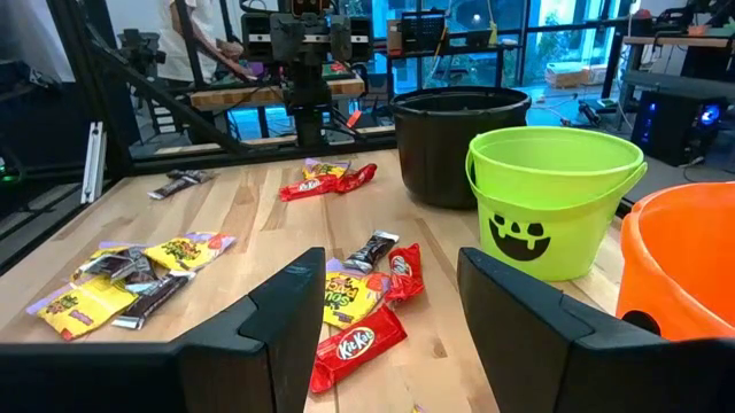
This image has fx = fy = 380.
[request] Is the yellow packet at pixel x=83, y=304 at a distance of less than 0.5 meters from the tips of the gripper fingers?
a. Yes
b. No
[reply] a. Yes
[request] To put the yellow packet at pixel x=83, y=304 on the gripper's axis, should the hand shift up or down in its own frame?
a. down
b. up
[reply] a. down
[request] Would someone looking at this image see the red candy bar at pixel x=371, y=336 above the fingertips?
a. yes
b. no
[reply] b. no
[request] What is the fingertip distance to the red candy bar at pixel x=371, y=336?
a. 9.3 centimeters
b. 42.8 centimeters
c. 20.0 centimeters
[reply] c. 20.0 centimeters
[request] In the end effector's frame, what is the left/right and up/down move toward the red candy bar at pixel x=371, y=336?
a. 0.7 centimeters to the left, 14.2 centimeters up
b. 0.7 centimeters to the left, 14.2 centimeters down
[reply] b. 0.7 centimeters to the left, 14.2 centimeters down
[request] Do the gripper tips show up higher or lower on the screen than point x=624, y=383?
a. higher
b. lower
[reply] a. higher
